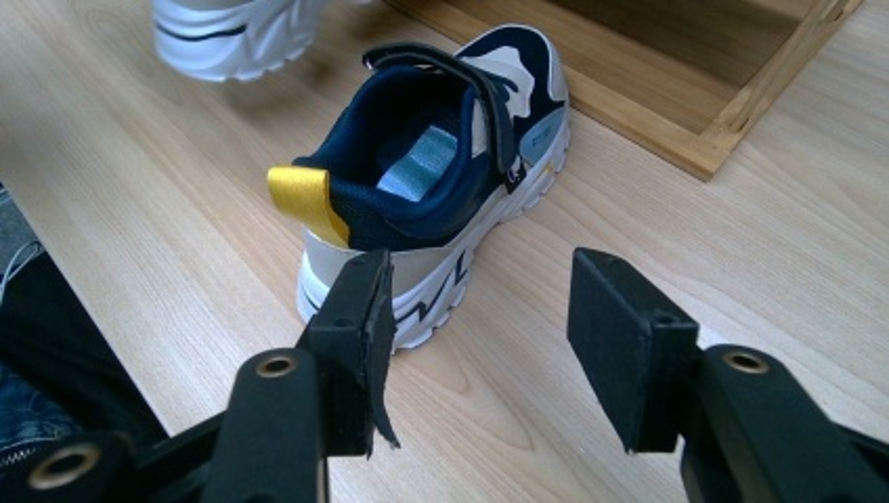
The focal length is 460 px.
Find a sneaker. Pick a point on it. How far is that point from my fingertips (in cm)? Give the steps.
Where the fingertips would meet: pixel (479, 277), depth ≈ 11.2 cm
Sneaker: pixel (437, 162), depth ≈ 22.4 cm
Forward = object depth - fingertip depth = 22.4 - 11.2 = 11.2 cm
Right of the fingertips ≈ -1.2 cm
Down from the fingertips ≈ -5.0 cm
Total distance = √(forward² + right² + down²) = √(11.2² + (-1.2)² + (-5.0)²) = 12.3 cm
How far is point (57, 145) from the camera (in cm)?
32.8
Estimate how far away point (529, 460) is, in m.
0.208
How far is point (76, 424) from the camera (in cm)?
31.0
